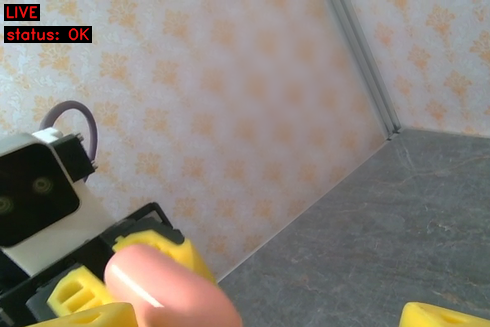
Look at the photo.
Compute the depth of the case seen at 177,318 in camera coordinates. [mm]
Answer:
92 millimeters.
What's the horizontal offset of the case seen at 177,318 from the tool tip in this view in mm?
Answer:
Best guess: 26 millimeters left.
